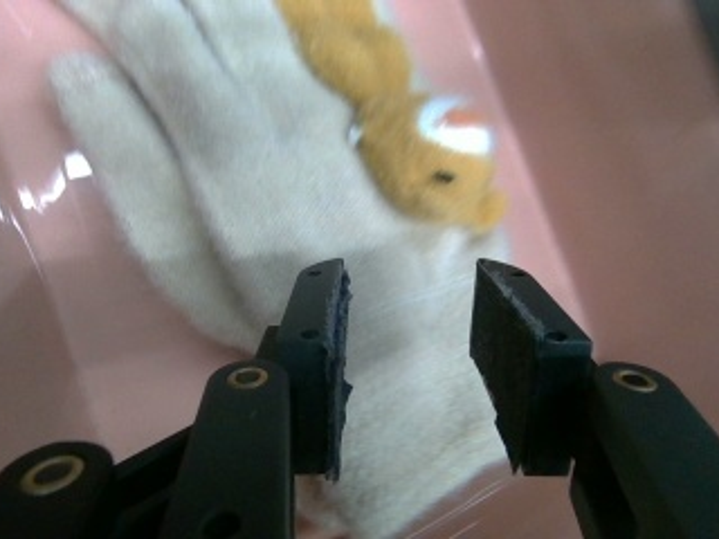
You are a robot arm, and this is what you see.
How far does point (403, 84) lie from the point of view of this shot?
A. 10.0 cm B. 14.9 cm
B. 14.9 cm
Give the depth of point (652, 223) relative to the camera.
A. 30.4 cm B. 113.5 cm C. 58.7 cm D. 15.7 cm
D. 15.7 cm
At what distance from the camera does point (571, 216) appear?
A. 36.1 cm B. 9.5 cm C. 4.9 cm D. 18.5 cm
D. 18.5 cm
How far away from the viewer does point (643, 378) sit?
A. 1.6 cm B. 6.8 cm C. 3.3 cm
B. 6.8 cm
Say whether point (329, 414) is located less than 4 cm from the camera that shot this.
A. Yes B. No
B. No
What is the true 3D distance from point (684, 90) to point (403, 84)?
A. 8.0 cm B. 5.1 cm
A. 8.0 cm
